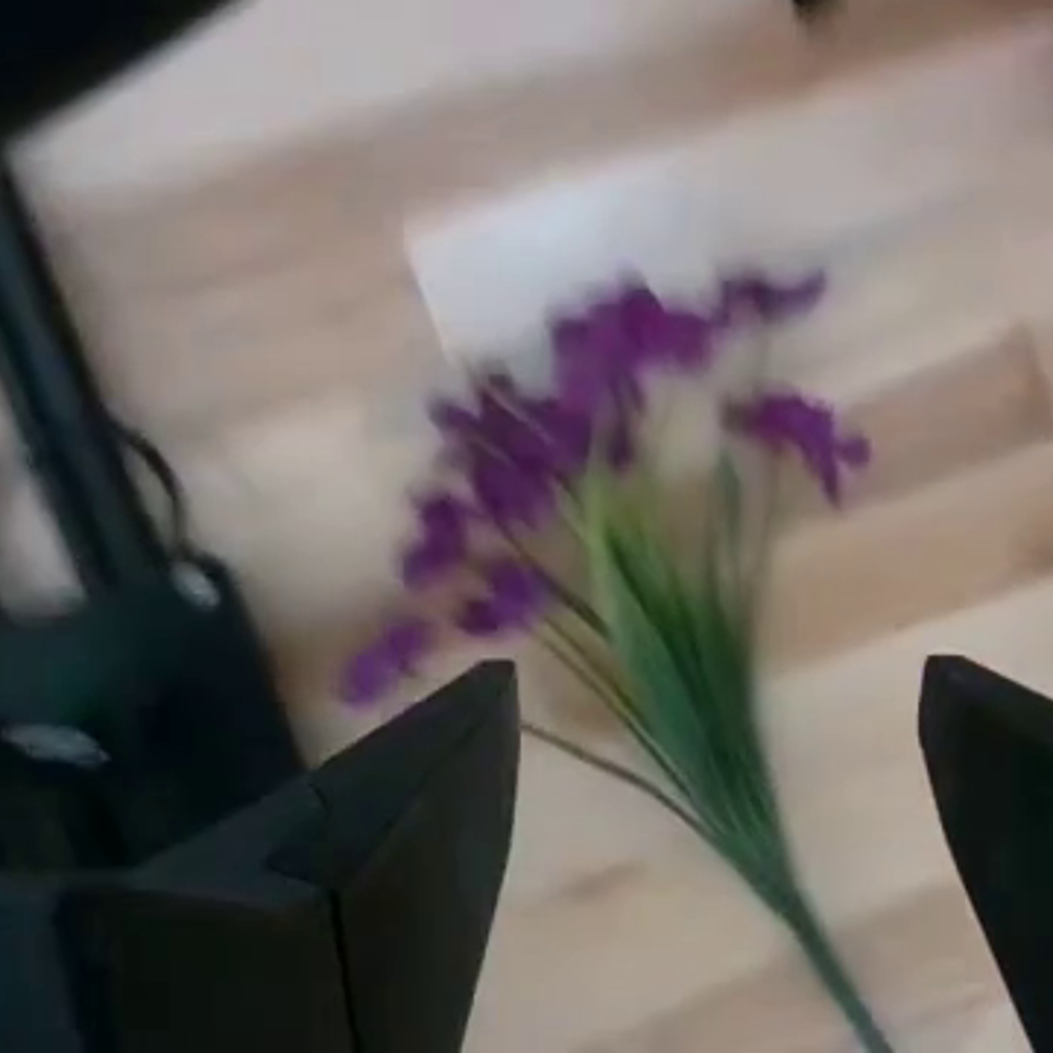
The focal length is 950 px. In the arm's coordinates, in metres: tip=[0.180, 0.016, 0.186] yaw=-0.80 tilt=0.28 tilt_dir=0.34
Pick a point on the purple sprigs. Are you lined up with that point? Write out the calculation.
Purple sprigs: at (624, 525)
Going straight down, the gripper lands at: (605, 538)
Error right in the picture ≈ 0.006 m
Error up in the picture ≈ 0.005 m
Picture right, in the arm's axes = (cos(yaw), sin(yaw)) = (cos(-0.80), sin(-0.80)) = (0.697, -0.717)
Picture up, in the arm's axes = (-sin(yaw), cos(yaw)) = (0.717, 0.697)
Move = error right * picture right + error up * picture up = 0.006 * (0.697, -0.717) + 0.005 * (0.717, 0.697) = (0.008, -0.001) m
New position = tip + move = (0.180, 0.016) + (0.008, -0.001) = (0.188, 0.015) m
Length of the move = sqrt(0.008^2 + (-0.001)^2) = 0.008 m
Lined up (within 0.02 m)? 0.008 < 0.02, so yes
